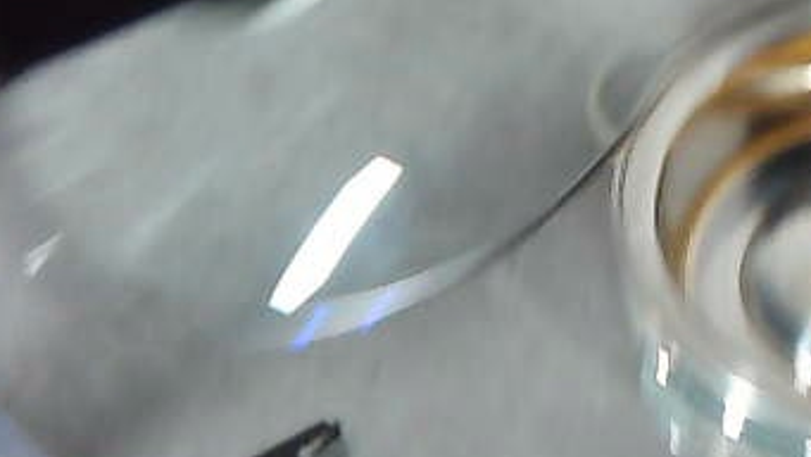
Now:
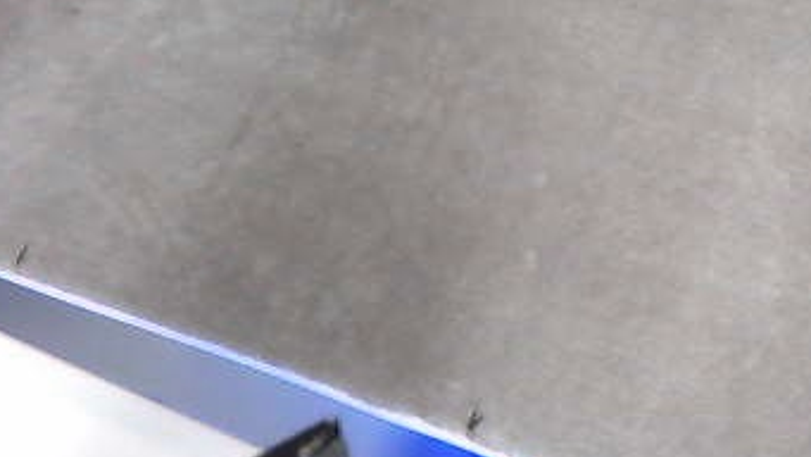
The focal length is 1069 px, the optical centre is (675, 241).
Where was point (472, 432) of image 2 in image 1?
out of view
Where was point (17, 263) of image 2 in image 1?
out of view
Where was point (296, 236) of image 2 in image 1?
out of view
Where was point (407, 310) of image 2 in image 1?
out of view
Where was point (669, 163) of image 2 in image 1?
out of view
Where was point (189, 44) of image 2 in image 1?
out of view
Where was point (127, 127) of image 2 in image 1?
out of view
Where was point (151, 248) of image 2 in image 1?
out of view
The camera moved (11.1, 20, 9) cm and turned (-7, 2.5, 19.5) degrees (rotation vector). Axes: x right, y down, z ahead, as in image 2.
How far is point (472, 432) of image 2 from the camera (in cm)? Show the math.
Same point in image 1: out of view, so can't triangulate
Depth by eye ≈ 38.0 cm
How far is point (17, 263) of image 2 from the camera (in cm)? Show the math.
Same point in image 1: out of view, so can't triangulate
Depth by eye ≈ 44.3 cm
